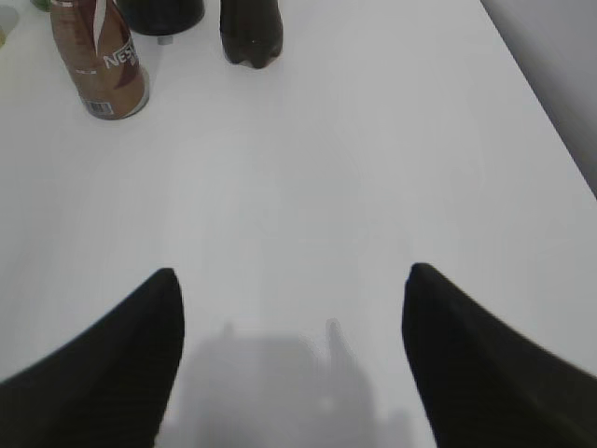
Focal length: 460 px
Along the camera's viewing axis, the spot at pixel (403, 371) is 263 millimeters out.
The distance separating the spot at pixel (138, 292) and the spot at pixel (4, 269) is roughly 263 millimeters.
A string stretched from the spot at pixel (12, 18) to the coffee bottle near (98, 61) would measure 237 millimeters.
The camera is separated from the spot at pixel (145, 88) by 403 millimeters.
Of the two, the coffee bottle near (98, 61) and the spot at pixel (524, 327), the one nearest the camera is the spot at pixel (524, 327).
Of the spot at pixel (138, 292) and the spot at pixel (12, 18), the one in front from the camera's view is the spot at pixel (138, 292).
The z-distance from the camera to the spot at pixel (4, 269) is 308 millimeters.
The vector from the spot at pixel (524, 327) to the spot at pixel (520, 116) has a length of 193 millimeters.
